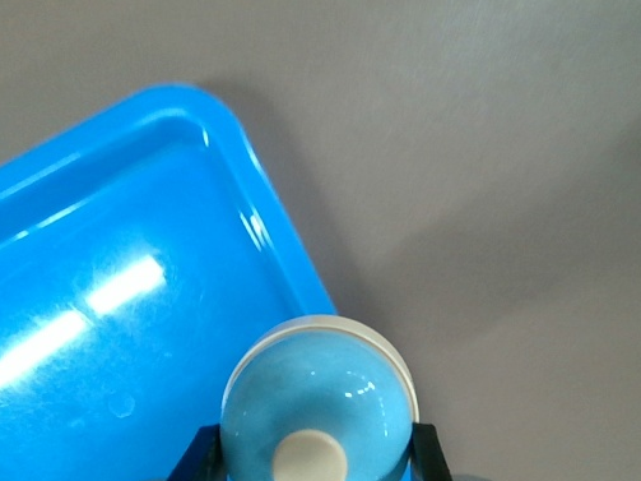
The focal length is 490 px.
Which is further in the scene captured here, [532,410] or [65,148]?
[532,410]

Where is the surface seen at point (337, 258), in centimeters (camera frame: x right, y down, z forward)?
(0.9, 1.0, 26.7)

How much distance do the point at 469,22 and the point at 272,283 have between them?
0.550 feet

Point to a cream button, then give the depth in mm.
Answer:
(314, 434), 121 mm

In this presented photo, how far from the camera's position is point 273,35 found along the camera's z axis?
25.6 cm

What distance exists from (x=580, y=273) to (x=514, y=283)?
0.04m

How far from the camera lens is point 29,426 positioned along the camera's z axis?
0.28 meters

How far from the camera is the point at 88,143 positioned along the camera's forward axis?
0.761 feet

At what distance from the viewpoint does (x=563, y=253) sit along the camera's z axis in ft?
0.84

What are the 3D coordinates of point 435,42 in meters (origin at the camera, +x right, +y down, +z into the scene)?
(0.058, -0.100, 0.251)

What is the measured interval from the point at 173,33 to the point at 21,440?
243mm

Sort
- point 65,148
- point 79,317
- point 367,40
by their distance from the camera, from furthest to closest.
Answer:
point 79,317 > point 367,40 > point 65,148

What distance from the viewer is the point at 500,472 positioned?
0.28 m

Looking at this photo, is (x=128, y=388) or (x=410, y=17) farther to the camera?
(x=128, y=388)

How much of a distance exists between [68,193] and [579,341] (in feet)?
0.93

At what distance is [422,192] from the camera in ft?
0.85

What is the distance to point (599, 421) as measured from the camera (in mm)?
267

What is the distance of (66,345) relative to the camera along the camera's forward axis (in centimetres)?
27.7
